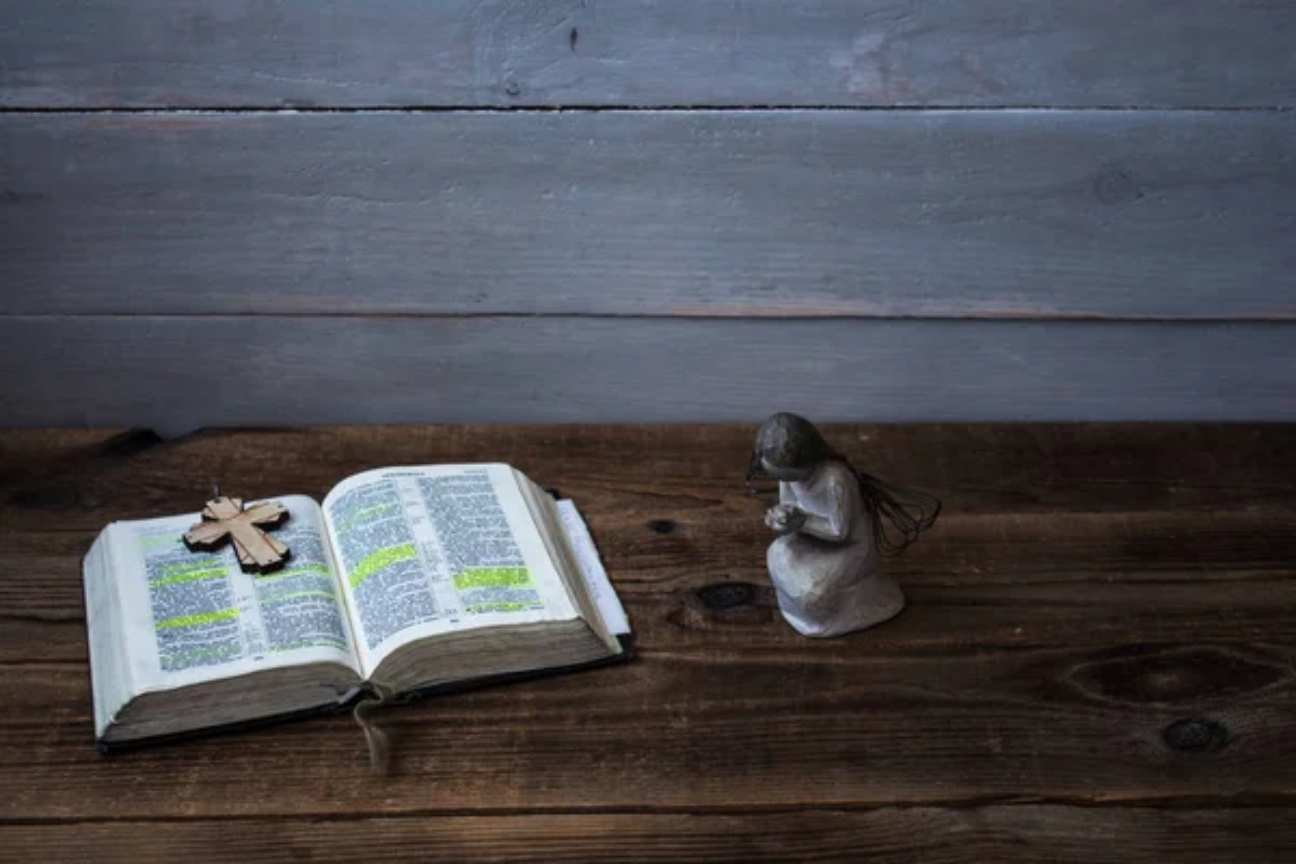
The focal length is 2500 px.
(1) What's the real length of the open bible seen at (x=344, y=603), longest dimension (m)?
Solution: 0.28
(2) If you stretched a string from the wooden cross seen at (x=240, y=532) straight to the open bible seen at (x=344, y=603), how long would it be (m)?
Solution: 0.08
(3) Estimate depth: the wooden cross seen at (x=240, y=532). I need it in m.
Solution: 1.40
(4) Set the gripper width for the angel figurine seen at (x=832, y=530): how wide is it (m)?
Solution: 0.09
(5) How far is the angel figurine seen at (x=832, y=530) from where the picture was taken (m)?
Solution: 1.35
